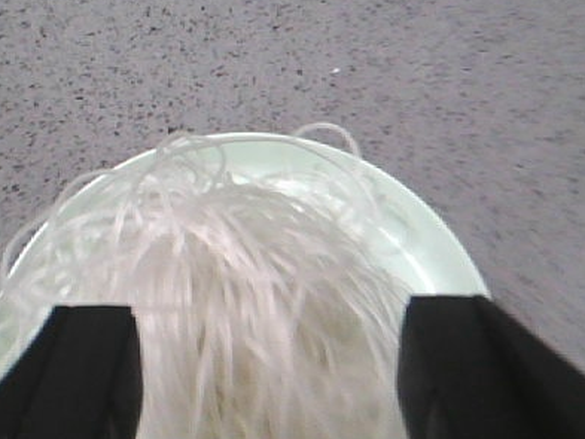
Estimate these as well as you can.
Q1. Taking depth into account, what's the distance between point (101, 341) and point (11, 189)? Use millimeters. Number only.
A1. 207

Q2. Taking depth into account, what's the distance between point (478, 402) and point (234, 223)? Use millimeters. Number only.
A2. 126

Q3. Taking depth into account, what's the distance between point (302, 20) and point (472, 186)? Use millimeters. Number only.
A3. 113

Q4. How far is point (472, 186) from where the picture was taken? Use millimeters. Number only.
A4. 316

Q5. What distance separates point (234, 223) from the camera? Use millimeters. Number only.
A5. 210

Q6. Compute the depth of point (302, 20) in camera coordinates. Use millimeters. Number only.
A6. 347

